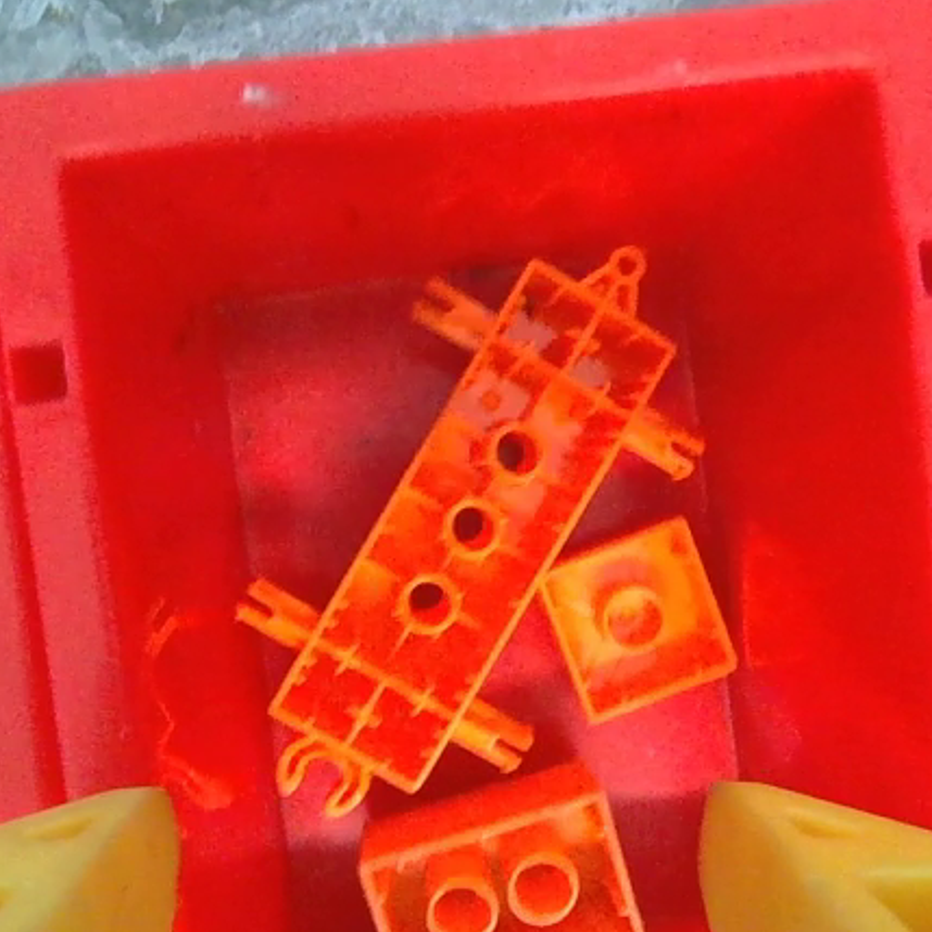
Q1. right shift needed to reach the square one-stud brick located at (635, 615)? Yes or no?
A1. Yes.

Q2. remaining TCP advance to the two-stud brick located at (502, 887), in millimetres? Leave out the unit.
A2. 46

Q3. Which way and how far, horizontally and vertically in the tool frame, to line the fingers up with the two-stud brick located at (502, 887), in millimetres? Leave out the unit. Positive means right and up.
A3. [13, -62]

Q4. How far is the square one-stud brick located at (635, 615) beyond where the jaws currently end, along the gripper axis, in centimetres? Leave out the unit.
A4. 7.6

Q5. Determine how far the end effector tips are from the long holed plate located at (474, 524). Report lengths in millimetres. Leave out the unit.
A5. 77

